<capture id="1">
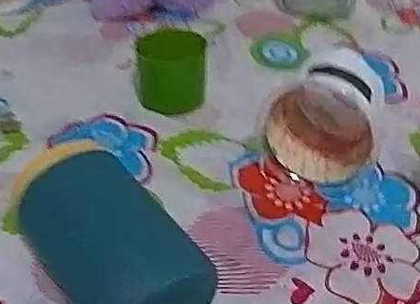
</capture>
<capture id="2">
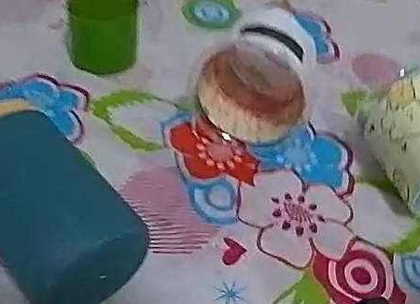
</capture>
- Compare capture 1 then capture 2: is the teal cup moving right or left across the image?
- left
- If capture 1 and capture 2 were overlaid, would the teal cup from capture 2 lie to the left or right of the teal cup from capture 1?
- left
